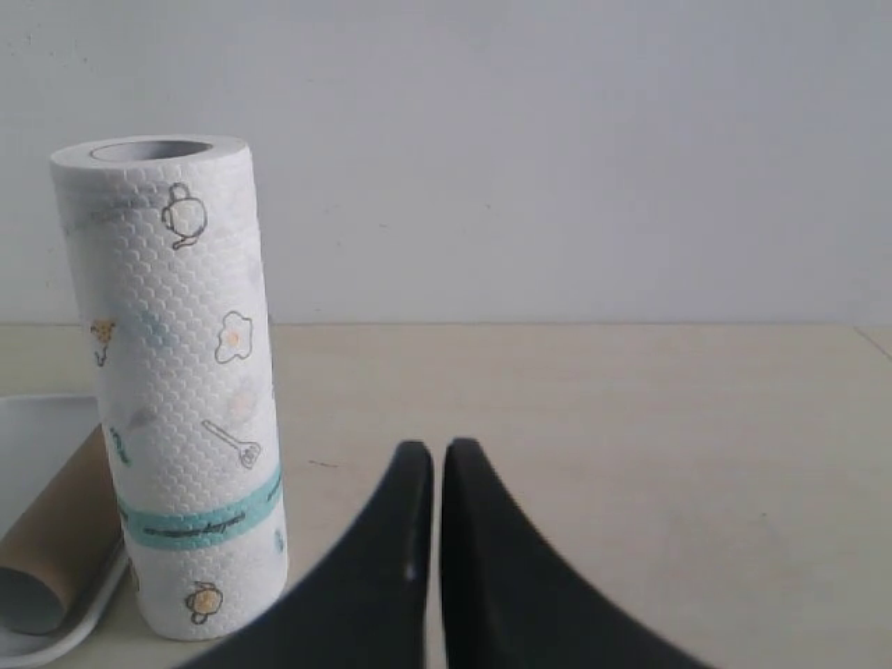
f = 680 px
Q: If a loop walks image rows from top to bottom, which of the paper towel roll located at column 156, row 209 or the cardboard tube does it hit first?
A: the paper towel roll
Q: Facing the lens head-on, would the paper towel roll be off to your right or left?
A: right
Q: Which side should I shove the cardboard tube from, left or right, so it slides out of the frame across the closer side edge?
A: right
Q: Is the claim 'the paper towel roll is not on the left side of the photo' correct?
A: no
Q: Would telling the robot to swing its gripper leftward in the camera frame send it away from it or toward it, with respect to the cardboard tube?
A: toward it
